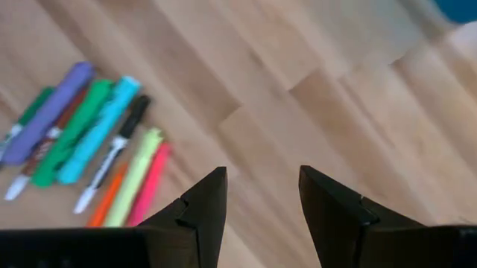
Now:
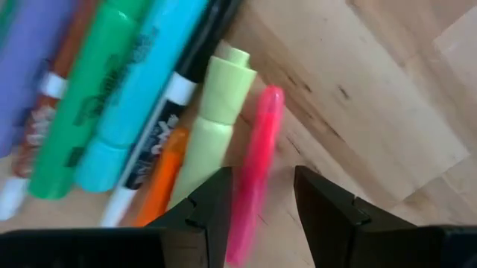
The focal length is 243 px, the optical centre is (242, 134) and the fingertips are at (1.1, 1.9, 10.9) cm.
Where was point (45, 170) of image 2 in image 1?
[41, 172]
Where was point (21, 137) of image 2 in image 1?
[31, 155]
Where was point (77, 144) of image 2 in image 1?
[61, 160]
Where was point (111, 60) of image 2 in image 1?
[83, 124]
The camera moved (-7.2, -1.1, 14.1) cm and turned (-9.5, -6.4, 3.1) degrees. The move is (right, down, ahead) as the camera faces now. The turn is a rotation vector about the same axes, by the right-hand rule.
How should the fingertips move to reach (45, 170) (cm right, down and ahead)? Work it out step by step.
Same point in image 1: (41, 172)
Lens distortion: small
Without the rotation = (41, 172) rotated by (9.5, 6.4, -3.1) degrees = (86, 139)
Parallax in x = 86 - 45 = 41 px
Pixels from centre = 86 - 242 = -156 px
Depth = (focal length * move right - pixels from centre * move ahead) / parallax = (243 * (-7.2) - (-156) * 14.1) / 41 = (-1749.6 - (-2199.6)) / 41 = 450 / 41 = 11.0 cm
Right of the camera ≈ -9.1 cm
Down from the camera ≈ 1.6 cm
From the fingertips = (right, down, depth) - fingertips = (-9.1, 1.6, 11.0) - (1.1, 1.9, 10.9) = (-10.2, -0.3, 0.1) cm
Between the fingers? no
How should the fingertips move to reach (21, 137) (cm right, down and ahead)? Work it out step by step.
Same point in image 1: (31, 155)
Lens distortion: small
Without the rotation = (31, 155) rotated by (9.5, 6.4, -3.1) degrees = (75, 124)
Parallax in x = 75 - 21 = 54 px
Pixels from centre = 75 - 242 = -167 px
Depth = (focal length * move right - pixels from centre * move ahead) / parallax = (243 * (-7.2) - (-167) * 14.1) / 54 = (-1749.6 - (-2354.7)) / 54 = 605.1 / 54 = 11.2 cm
Right of the camera = (x - centre x) * depth / focal length = (21 - 242) * 11.2 / 243 = -10.2 cm
Down from the camera = (y - centre y) * depth / focal length = (137 - 134) * 11.2 / 243 = 0.1 cm
From the fingertips = (right, down, depth) - fingertips = (-10.2, 0.1, 11.2) - (1.1, 1.9, 10.9) = (-11.3, -1.8, 0.3) cm
Between the fingers? no
